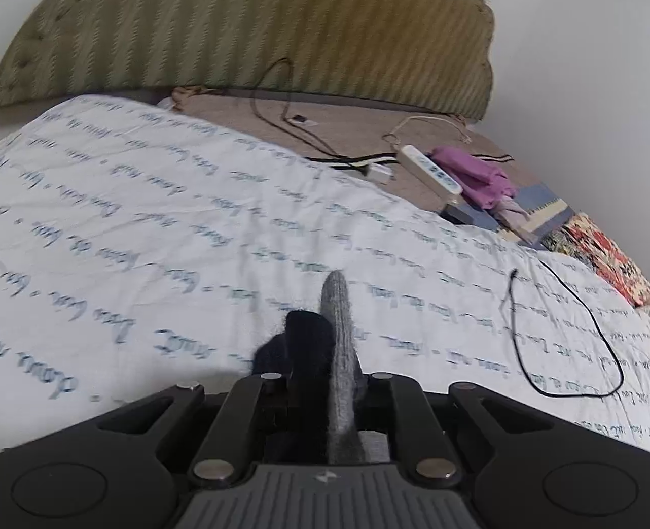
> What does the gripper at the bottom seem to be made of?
Mostly black plastic, it seems.
> What's nearer the camera in this picture, the white sheet located at (102, 234) or the power strip located at (428, 170)?
The white sheet.
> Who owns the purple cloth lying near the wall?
Can't tell from the photo.
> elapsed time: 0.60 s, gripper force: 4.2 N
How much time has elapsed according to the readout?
The elapsed time is 0.60 s.
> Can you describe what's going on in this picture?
A black gripper holds dark and grey fabric over a bed with a white, blue-lettered sheet, with cables, a power strip and some cloths lying farther back near a greenish headboard.
